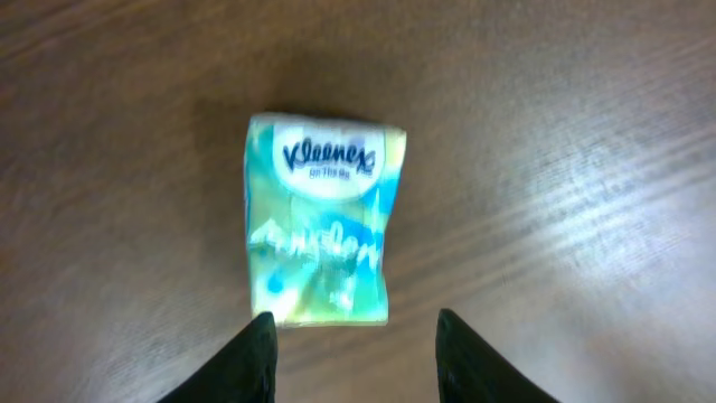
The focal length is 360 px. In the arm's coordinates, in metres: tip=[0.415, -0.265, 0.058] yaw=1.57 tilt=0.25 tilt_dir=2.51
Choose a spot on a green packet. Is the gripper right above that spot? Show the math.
Green packet: pixel (321, 163)
Going straight down, the gripper lands at: (342, 274)
Gap right in the image ≈ -0.007 m
Gap up in the image ≈ 0.039 m
Image right, in the arm's axes = (cos(yaw), sin(yaw)) = (cos(1.57), sin(1.57)) = (0.001, 1.000)
Image up, in the arm's axes = (-sin(yaw), cos(yaw)) = (-1.000, 0.001)
Move = gap right · image right + gap up · image up = -0.007 · (0.001, 1.000) + 0.039 · (-1.000, 0.001) = (-0.039, -0.007) m
Goal = tip + move = (0.415, -0.265) + (-0.039, -0.007) = (0.376, -0.272) m
Length of the move = √((-0.039)² + (-0.007)²) = 0.040 m
Lined up (within 0.02 m)? 0.040 ≥ 0.02, so no
